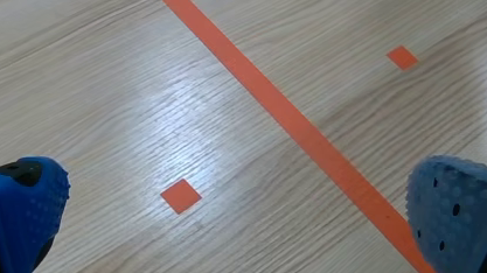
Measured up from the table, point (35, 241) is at 194 mm.
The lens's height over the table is 289 mm.
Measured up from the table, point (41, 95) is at 0 mm.
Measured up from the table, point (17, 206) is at 205 mm.
